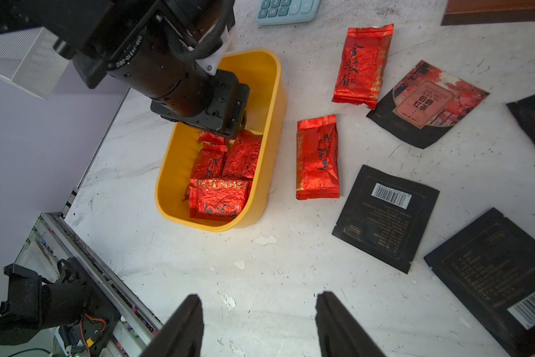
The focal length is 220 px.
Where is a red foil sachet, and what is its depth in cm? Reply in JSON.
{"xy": [367, 41], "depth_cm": 27.3}
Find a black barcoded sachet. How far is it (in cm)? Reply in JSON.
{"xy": [508, 280], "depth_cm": 18.6}
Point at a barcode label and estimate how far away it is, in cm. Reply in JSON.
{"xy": [395, 197], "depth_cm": 23.8}
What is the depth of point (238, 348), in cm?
26.6
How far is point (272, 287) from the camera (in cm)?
27.0
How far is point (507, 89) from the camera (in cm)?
22.6
